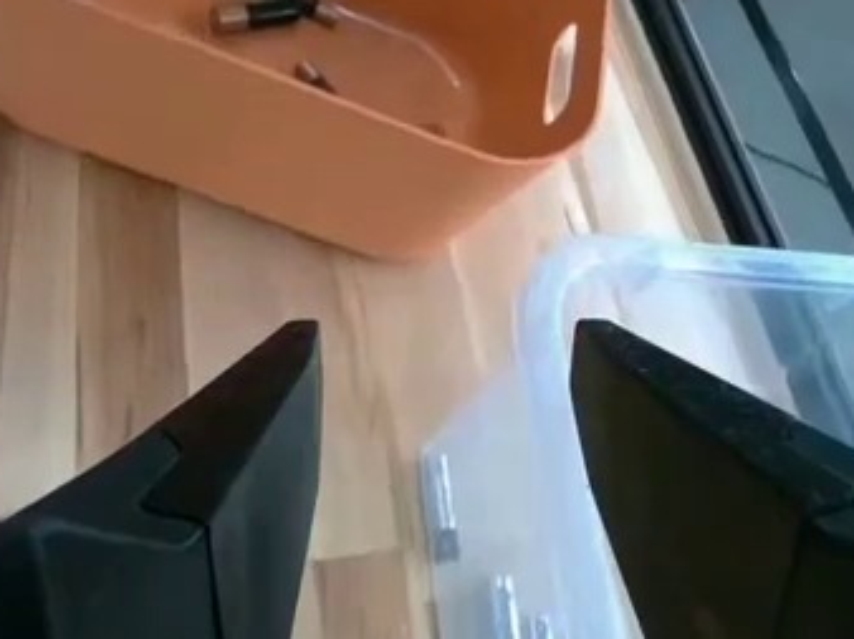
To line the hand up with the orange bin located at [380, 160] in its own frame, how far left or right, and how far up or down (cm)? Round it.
Left by 1 cm / down by 3 cm.

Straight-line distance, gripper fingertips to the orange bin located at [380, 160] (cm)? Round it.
20 cm.

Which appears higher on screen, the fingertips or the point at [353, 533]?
The fingertips.

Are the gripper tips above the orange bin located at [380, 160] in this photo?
No.

